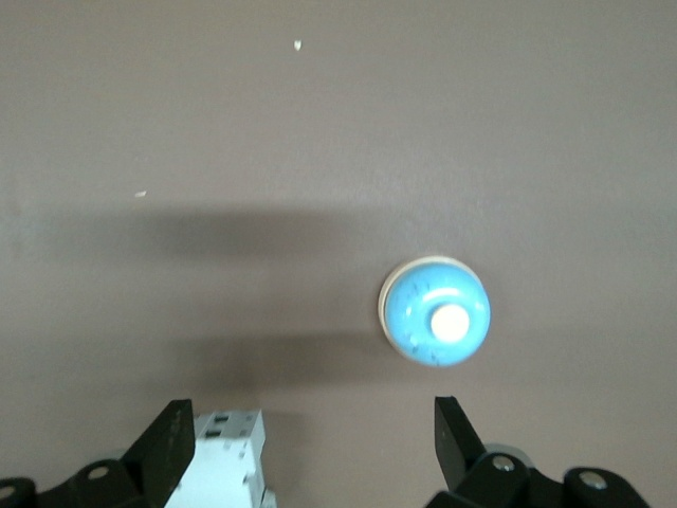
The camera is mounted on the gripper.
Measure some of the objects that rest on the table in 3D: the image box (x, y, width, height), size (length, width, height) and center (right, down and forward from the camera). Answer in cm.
1. blue round lid: [379, 256, 112, 110], [5.8, 5.7, 4.0], [5.3, 3.2, 23.3] cm

